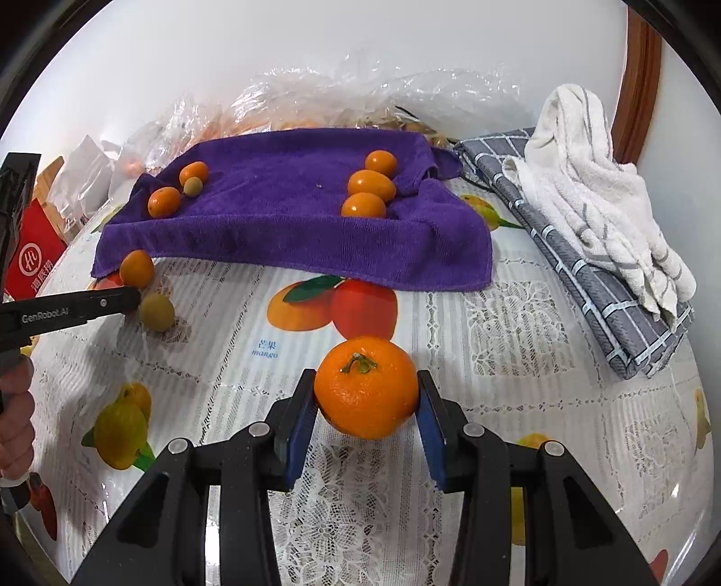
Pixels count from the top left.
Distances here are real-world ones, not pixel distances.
line length the point at <318, 501> to the point at <317, 85>:
467 mm
the point at <235, 315> depth:
170 mm
nearer item, the point at <318, 501> vs the point at <481, 184>:
the point at <318, 501>
the point at <264, 467> vs the point at <316, 114> nearer:
the point at <264, 467>
depth at the point at <317, 85>:
309 mm
the point at <556, 240> z distance from camera:
183 mm
